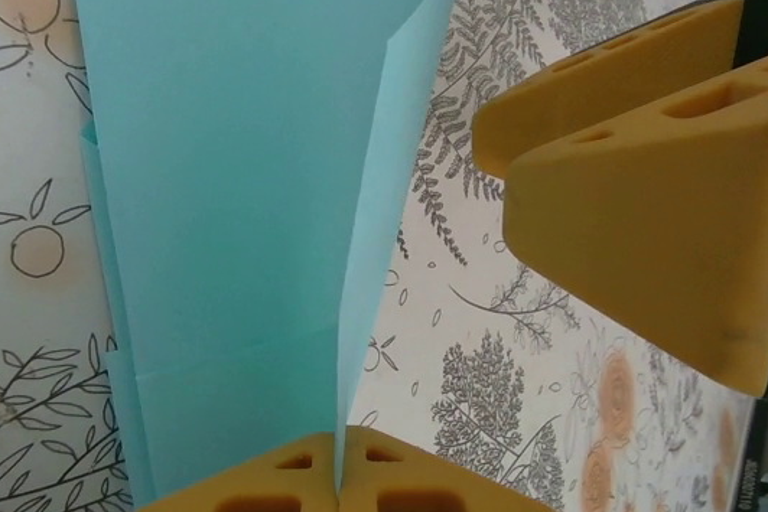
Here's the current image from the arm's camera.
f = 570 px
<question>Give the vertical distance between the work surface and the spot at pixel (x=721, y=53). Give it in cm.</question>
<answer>Its height is 7.1 cm.</answer>
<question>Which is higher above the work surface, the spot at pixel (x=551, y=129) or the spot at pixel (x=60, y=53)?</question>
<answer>It's the spot at pixel (x=551, y=129).</answer>
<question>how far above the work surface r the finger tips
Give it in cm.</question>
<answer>I'd estimate 2.7 cm.</answer>
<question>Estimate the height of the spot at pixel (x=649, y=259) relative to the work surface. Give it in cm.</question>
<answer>Its height is 7.2 cm.</answer>
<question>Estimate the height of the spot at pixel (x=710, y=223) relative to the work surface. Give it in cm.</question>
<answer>Its height is 8.0 cm.</answer>
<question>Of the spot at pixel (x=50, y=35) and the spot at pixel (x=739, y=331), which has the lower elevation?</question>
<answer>It's the spot at pixel (x=50, y=35).</answer>
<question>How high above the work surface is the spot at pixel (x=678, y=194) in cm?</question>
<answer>Its height is 7.7 cm.</answer>
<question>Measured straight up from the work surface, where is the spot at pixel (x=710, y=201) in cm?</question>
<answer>Its height is 8.1 cm.</answer>
